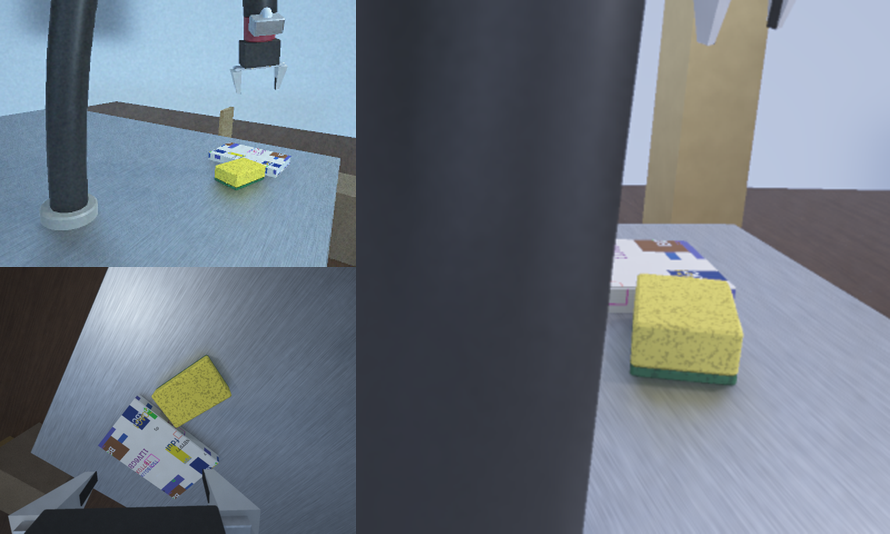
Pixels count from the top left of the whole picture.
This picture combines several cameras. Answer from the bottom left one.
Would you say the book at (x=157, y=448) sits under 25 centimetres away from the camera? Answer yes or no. no
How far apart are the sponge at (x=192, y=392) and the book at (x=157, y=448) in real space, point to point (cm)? 12.5 centimetres
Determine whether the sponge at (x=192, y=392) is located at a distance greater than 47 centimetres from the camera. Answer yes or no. no
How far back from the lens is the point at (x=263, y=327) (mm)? 271 millimetres
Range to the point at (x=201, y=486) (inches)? 15.3 inches
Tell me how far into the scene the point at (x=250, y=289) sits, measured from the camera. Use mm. 256 millimetres
